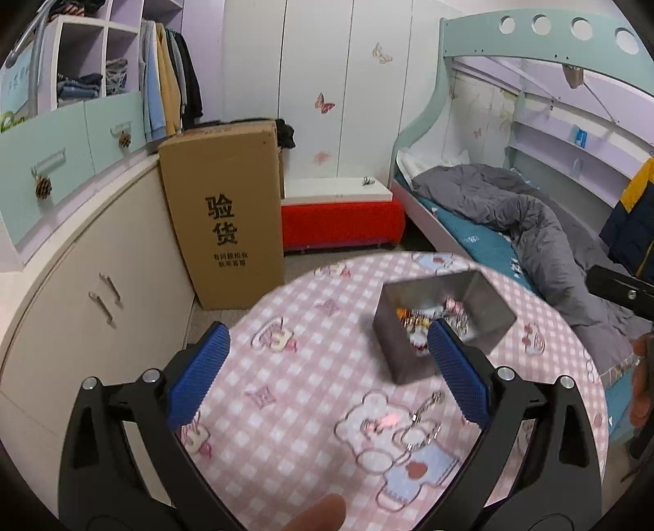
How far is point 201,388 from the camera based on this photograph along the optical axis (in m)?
0.074

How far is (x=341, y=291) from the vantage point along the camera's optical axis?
13.52 inches

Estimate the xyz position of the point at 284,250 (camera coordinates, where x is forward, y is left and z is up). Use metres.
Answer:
(1.471, 0.260, 0.015)

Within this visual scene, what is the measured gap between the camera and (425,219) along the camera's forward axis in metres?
1.303

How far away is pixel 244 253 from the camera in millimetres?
1011

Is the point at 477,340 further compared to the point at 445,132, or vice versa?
the point at 445,132

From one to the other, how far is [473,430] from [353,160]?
1605mm

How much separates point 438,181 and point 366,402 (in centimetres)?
137.6

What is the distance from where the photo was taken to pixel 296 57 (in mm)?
1120

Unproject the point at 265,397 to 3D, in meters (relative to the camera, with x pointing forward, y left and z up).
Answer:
(0.214, 0.063, -0.143)

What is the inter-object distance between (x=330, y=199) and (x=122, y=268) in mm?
1086

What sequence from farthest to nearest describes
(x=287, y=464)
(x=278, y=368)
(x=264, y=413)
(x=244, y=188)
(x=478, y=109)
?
(x=478, y=109)
(x=244, y=188)
(x=278, y=368)
(x=264, y=413)
(x=287, y=464)

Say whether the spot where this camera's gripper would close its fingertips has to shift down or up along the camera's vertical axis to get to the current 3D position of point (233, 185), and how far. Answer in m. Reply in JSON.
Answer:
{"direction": "up", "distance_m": 0.275}

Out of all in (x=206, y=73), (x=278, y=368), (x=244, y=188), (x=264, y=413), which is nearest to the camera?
(x=264, y=413)

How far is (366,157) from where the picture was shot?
5.179 ft

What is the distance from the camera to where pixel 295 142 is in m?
1.438

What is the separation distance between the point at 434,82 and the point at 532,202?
1041mm

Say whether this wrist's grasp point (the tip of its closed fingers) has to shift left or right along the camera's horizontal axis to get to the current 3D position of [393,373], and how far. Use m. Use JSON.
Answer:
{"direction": "right", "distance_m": 0.068}

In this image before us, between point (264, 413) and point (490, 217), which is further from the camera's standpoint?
point (490, 217)

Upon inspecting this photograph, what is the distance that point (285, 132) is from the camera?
1172mm

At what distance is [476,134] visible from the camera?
155.9cm

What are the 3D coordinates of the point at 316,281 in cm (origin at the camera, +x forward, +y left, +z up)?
(35.6, 1.8, -4.0)

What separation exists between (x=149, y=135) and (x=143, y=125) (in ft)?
0.173

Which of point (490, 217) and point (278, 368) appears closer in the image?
point (278, 368)

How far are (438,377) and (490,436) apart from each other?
234 millimetres

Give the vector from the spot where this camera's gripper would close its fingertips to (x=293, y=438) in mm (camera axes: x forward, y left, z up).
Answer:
(52, 32, -134)

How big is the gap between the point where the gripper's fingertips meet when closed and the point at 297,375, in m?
0.146
